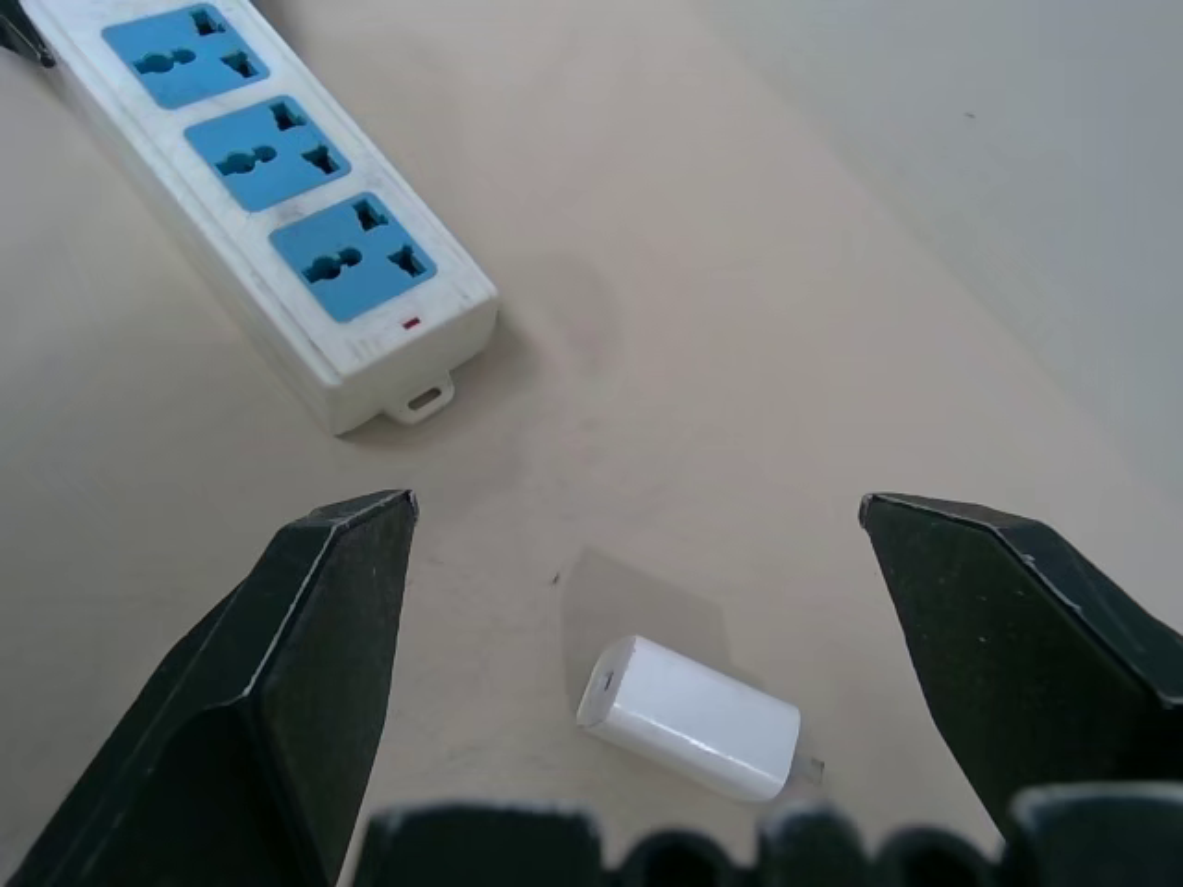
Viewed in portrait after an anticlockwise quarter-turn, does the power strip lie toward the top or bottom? bottom
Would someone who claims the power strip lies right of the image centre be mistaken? yes
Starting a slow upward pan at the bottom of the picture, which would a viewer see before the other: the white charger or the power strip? the white charger
